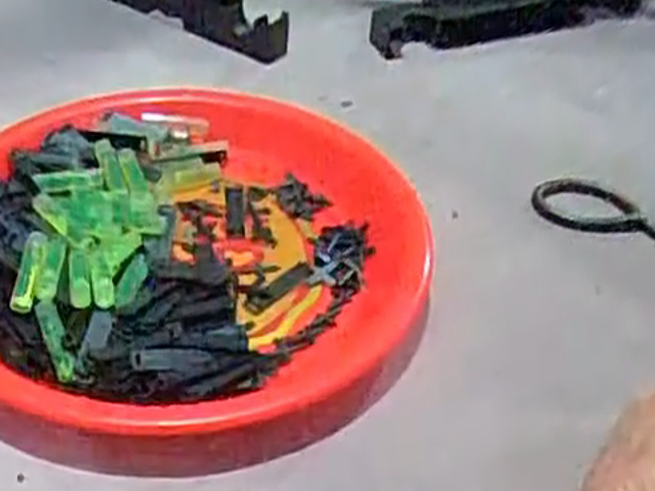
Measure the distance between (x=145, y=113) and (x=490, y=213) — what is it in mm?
207

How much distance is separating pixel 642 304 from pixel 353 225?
0.483 feet

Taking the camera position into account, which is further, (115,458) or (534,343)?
(534,343)

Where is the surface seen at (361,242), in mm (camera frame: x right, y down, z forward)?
(17, -1, 522)

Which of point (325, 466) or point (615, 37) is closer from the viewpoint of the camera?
point (325, 466)

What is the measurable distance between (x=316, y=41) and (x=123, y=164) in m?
0.220

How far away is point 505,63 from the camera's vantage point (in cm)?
70.3

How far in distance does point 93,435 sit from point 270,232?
0.173 metres

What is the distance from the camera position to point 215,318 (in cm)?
45.9

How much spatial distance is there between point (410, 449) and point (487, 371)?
6.0 cm

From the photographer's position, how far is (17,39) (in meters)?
0.666

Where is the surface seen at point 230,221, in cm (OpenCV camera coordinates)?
(-5.4, -1.3, 53.6)

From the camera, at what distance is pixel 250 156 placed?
572 mm

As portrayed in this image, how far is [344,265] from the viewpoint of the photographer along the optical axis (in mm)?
513

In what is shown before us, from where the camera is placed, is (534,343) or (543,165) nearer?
(534,343)

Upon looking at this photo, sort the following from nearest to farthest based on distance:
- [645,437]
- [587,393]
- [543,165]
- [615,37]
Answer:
1. [645,437]
2. [587,393]
3. [543,165]
4. [615,37]

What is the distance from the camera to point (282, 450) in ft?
1.365

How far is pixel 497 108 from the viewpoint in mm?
660

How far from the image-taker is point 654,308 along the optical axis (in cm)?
50.9

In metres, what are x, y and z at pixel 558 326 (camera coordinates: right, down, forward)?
(0.110, 0.040, 0.497)

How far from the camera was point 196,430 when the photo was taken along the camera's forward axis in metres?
0.399

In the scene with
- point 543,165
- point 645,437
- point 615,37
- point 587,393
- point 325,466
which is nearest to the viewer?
point 645,437

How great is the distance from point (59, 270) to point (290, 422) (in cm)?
13.1
